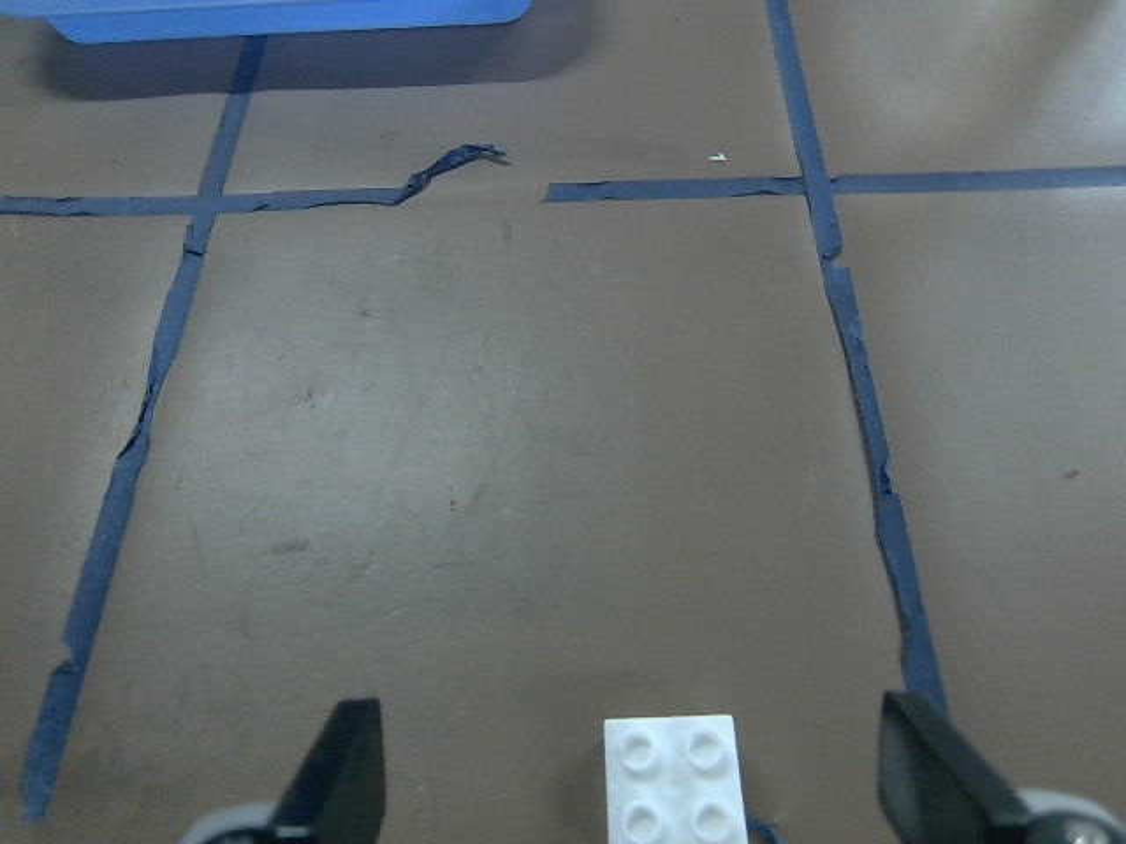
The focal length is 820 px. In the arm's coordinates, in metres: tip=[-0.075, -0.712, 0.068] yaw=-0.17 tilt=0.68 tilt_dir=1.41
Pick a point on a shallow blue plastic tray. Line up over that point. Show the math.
Shallow blue plastic tray: pixel (146, 25)
Where the gripper would land: (620, 758)
Offset right in the image ≈ -0.189 m
Offset up in the image ≈ 0.301 m
Image right, in the arm's axes = (cos(yaw), sin(yaw)) = (cos(-0.17), sin(-0.17)) = (0.986, -0.169)
Image up, in the arm's axes = (-sin(yaw), cos(yaw)) = (0.169, 0.986)
Move = offset right × image right + offset up × image up = -0.189 × (0.986, -0.169) + 0.301 × (0.169, 0.986) = (-0.135, 0.329) m
New position = tip + move = (-0.075, -0.712) + (-0.135, 0.329) = (-0.210, -0.383) m
Distance to move = √((-0.135)² + 0.329²) = 0.356 m
Lined up before moving (within 0.02 m)? 0.356 ≥ 0.02, so no
